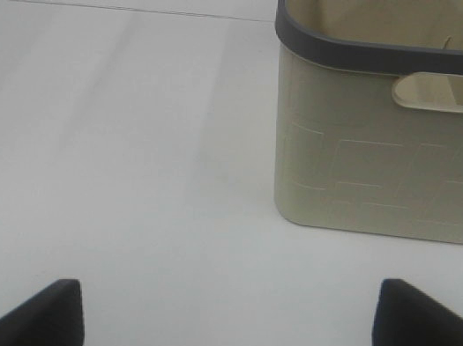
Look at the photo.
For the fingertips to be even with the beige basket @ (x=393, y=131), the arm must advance 0.209 m.
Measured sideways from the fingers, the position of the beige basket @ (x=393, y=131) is 0.122 m right.
